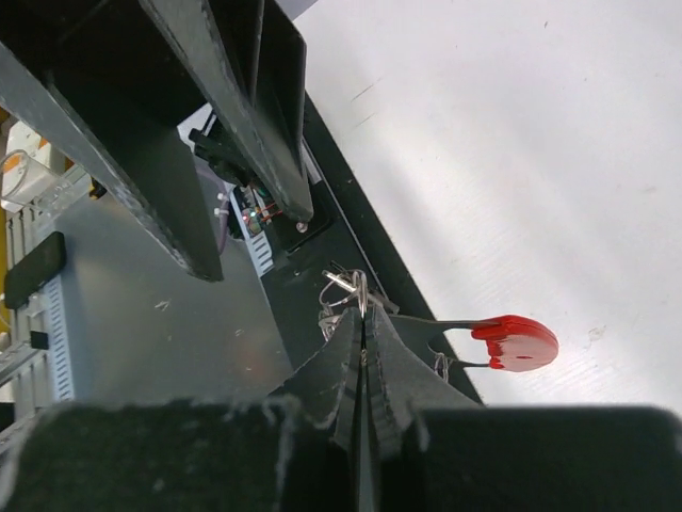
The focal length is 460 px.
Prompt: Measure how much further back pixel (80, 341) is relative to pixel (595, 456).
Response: 66.3 cm

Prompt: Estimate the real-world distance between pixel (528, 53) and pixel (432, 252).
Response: 24.7 cm

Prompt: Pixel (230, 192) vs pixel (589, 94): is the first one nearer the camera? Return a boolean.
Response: false

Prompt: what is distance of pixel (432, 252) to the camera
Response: 47.7 cm

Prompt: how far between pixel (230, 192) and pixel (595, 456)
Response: 64.0 cm

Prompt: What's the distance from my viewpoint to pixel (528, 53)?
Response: 49.7 cm

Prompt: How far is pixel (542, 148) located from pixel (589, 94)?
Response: 7.2 cm

